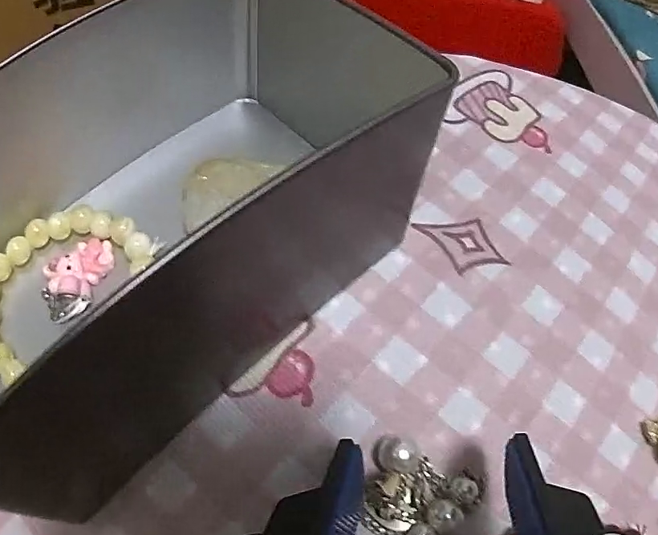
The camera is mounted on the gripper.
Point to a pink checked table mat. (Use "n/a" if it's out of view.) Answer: [559, 301]
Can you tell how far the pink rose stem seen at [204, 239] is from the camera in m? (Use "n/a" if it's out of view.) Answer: n/a
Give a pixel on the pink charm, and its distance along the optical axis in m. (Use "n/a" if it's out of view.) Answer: [78, 273], 0.146 meters
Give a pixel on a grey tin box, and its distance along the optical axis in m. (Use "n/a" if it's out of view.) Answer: [318, 253], 0.123 meters
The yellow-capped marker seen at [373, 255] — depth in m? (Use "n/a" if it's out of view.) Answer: n/a
